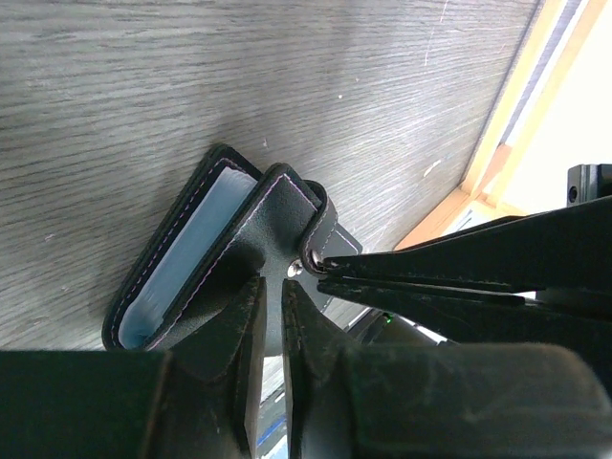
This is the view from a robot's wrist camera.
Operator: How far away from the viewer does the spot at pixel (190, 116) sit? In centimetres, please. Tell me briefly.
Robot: Along the camera's viewing axis, the spot at pixel (190, 116) is 11.3 centimetres out.
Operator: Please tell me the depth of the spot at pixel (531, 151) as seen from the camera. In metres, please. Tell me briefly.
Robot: The distance between the lens and the spot at pixel (531, 151) is 0.415 metres.
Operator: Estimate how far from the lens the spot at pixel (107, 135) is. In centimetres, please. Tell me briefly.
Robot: The camera is separated from the spot at pixel (107, 135) by 9.5 centimetres.
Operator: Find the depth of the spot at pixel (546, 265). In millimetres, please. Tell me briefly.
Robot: Along the camera's viewing axis, the spot at pixel (546, 265) is 99 millimetres out.
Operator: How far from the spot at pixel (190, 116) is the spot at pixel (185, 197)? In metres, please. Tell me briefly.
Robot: The spot at pixel (185, 197) and the spot at pixel (190, 116) are 0.025 metres apart.
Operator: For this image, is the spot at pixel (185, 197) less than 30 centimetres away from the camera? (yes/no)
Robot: yes
